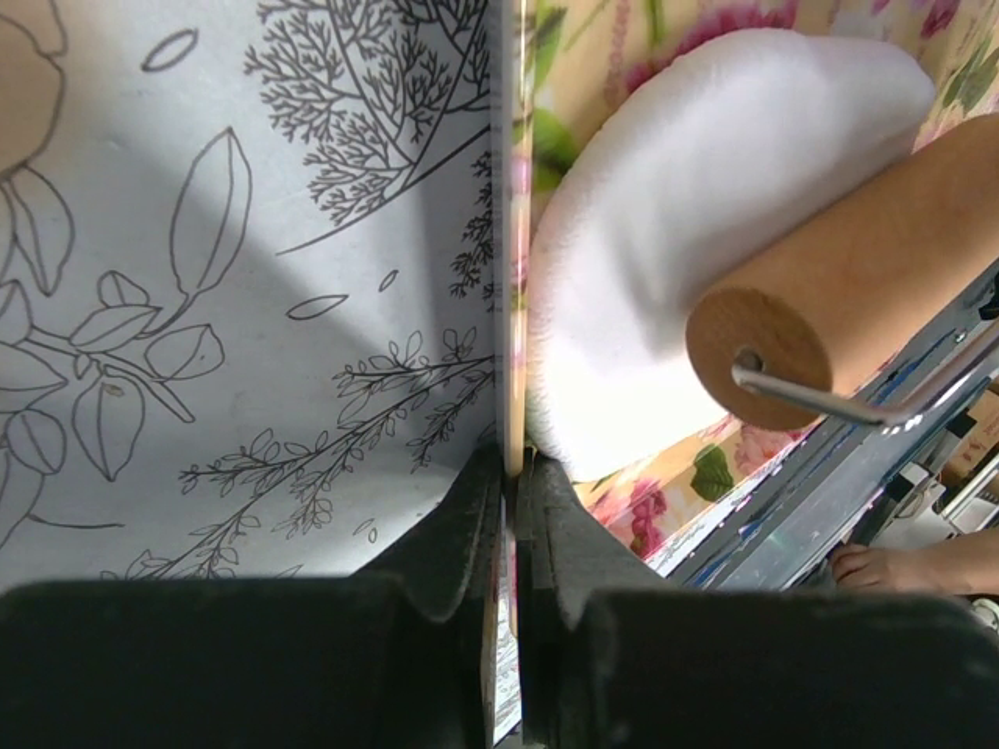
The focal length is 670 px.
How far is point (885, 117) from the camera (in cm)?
13.4
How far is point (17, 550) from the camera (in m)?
0.087
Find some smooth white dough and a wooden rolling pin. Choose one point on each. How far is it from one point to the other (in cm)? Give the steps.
Smooth white dough: pixel (781, 113), depth ≈ 11.6 cm
Wooden rolling pin: pixel (821, 305), depth ≈ 11.0 cm
Difference in the image plane ≈ 3.4 cm
Depth difference = 11.6 - 11.0 = 0.6 cm
Straight-line distance = √(difference in the image plane² + depth difference²) = √(3.4² + 0.6²) = 3.5 cm
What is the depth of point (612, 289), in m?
0.118
